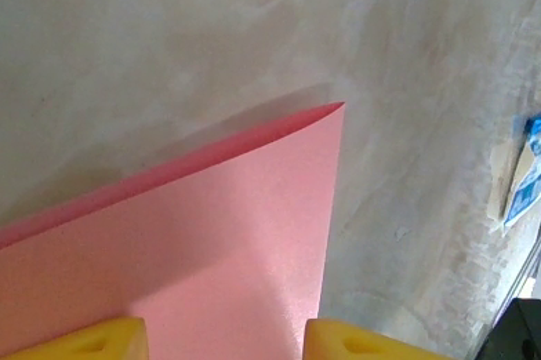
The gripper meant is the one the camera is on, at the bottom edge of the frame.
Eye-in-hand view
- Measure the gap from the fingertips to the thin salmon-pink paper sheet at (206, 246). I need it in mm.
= 21
